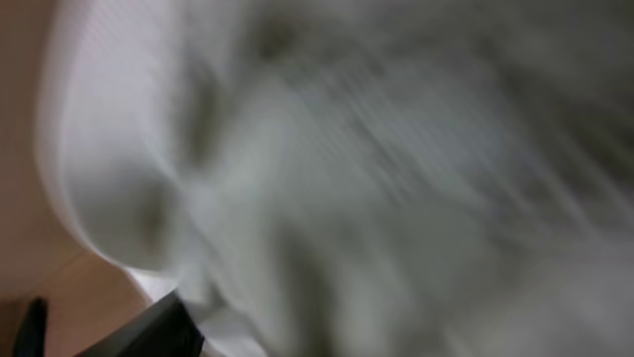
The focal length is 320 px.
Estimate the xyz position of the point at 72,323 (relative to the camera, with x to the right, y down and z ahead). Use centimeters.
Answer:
(-45.4, 27.5, 59.8)

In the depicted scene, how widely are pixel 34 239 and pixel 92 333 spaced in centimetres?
18.7

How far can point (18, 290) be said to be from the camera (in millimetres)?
773

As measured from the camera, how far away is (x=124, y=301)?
1.601 ft

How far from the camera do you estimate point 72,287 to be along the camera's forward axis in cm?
64.5

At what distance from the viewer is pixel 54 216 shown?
48.3 cm

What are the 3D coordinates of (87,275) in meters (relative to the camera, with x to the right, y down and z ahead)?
(-0.433, 0.187, 0.608)

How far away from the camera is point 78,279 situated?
2.075 feet

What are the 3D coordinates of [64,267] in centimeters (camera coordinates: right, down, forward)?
(-54.5, 19.6, 69.5)

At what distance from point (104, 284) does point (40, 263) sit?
0.21 m

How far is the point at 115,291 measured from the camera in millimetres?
517

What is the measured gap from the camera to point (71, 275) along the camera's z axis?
0.66 m

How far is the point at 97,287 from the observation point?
56.7 cm

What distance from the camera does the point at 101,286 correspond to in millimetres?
556
